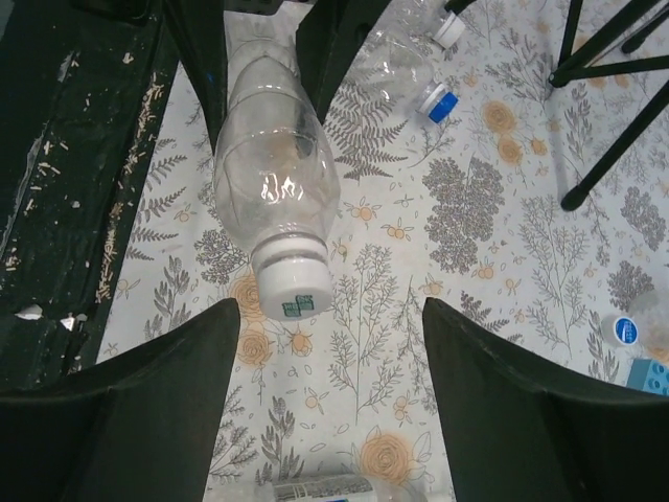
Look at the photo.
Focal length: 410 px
Which sideways error, left or right from the camera's view, does the gripper have when the labelled bottle at (391, 70) is the reference?
Left.
Which sideways nudge to the blue cap at (446, 104) is the risky one with the white cap at (289, 264) nearby, left or right from the camera's view?
Left.
Does the blue cap at (446, 104) fall inside the right half of the frame?
Yes.
Which edge should a side-to-side scan start from, left or right, if the white cap at (289, 264) is meant to come ahead of the labelled bottle at (391, 70)?
Left.
Stretching a string straight from the camera to each, which of the white cap at (289, 264) or the blue cap at (446, 104) needs less string?
The white cap.
